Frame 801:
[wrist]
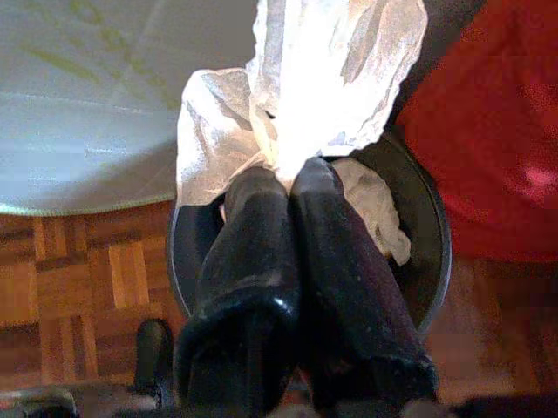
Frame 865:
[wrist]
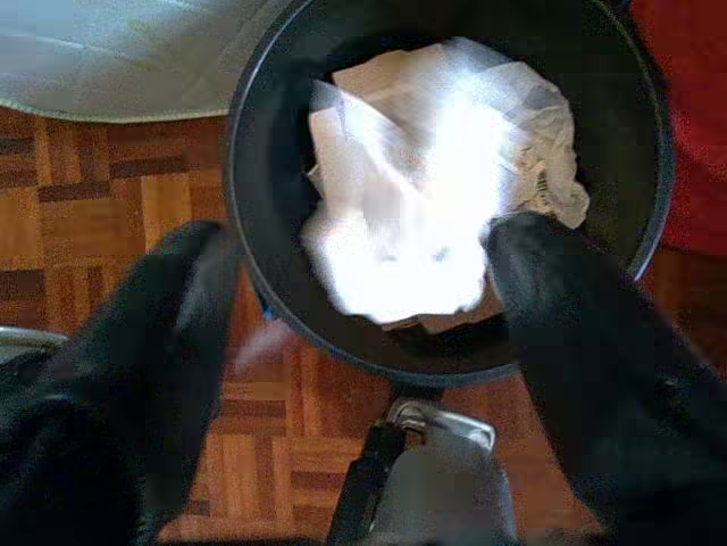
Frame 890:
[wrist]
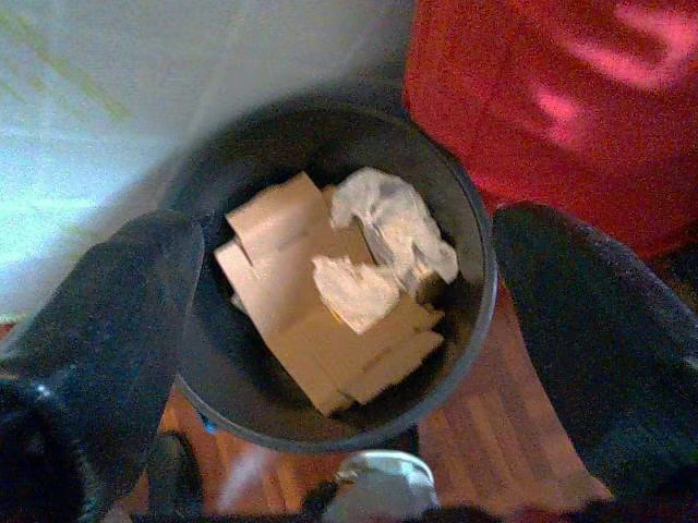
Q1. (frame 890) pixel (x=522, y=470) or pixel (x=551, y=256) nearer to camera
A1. Pixel (x=551, y=256).

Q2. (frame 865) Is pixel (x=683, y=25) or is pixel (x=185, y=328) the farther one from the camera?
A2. Pixel (x=683, y=25).

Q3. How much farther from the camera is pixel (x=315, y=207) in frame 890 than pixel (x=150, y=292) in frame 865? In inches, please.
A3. 17.0 inches.

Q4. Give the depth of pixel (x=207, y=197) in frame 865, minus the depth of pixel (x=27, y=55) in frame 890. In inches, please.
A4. 15.6 inches.

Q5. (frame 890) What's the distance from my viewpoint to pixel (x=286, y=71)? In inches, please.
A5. Roughly 14.3 inches.

